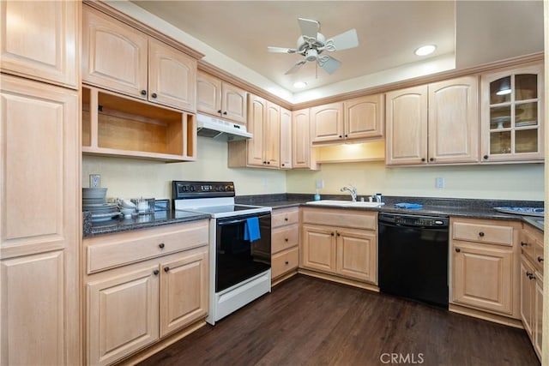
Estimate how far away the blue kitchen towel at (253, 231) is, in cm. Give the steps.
Opposite edges: (252, 217), (252, 242)
Physical span ≈ 23.4 cm
Apparent span = 242 - 217 = 25 px
Focal length ≈ 250 px
Distance from the camera = focal length · physical span / apparent span = 250 · 23.4 / 25 = 234.0 cm
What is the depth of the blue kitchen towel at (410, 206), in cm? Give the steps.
Opposite edges: (394, 204), (422, 207)
Physical span ≈ 31.4 cm
Apparent span = √((422 - 394)² + (207 - 204)²) = 28 px
Distance from the camera = focal length · physical span / apparent span = 250 · 31.4 / 28 = 280.4 cm
